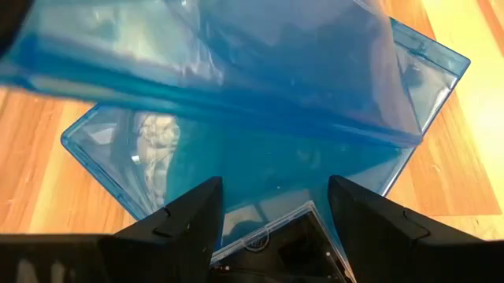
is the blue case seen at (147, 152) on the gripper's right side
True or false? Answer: false
